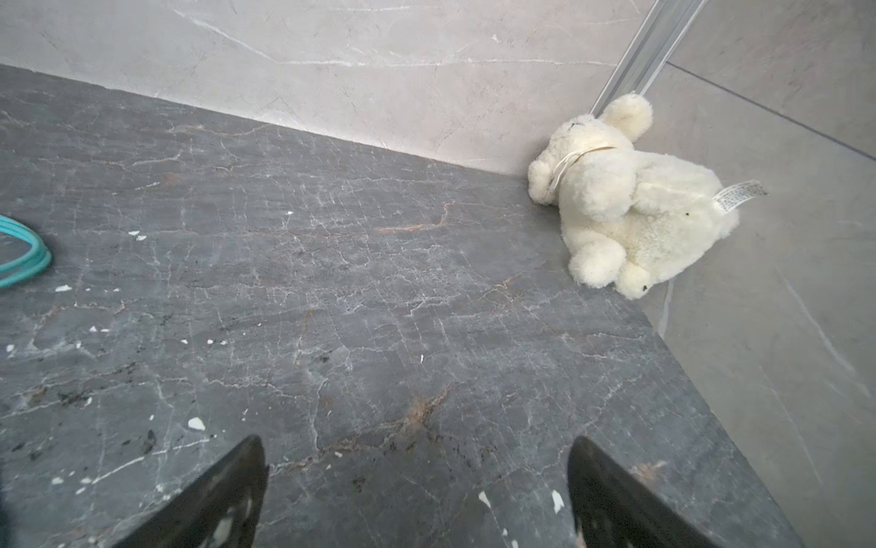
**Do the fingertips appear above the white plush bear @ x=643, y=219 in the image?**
No.

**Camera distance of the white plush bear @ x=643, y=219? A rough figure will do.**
0.30 metres from the camera.

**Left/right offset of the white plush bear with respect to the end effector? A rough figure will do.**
Just about 0.22 metres right.

